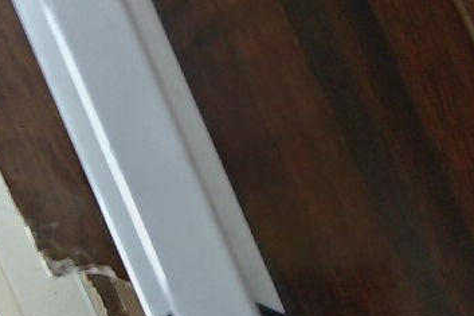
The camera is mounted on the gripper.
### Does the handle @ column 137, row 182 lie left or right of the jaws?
left

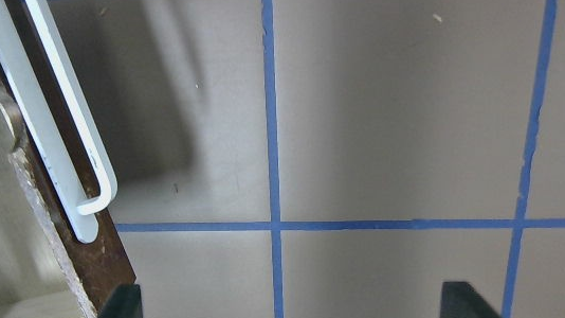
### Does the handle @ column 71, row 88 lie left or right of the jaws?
left

